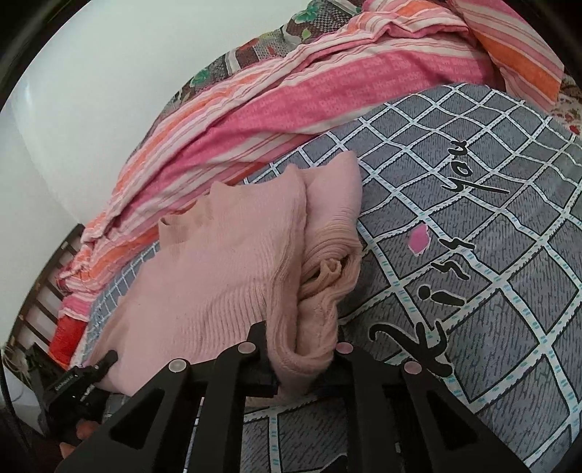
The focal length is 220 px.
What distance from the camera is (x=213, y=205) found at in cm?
28.6

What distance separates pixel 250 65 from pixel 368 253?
1.386ft

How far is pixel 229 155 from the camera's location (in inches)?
12.26

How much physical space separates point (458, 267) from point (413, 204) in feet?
0.225

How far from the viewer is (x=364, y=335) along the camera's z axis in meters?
0.099

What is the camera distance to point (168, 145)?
1.028 feet

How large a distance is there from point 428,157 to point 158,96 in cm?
65.7

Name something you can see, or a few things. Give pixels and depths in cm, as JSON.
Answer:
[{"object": "sheet", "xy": [473, 291], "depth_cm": 7.9}]

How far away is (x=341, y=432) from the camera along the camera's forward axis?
70 mm

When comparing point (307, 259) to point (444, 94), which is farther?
point (444, 94)

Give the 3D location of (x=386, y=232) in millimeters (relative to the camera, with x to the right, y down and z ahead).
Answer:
(62, -11, 143)

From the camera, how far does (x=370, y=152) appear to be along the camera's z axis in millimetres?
208

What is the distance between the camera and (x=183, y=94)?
0.379 m

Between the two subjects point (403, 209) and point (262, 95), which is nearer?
point (403, 209)

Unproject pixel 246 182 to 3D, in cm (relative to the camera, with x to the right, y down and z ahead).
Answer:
(-6.6, -8.9, 29.1)

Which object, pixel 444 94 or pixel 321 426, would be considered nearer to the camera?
pixel 321 426

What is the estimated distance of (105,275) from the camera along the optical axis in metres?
0.521

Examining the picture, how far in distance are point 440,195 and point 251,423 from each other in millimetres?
191
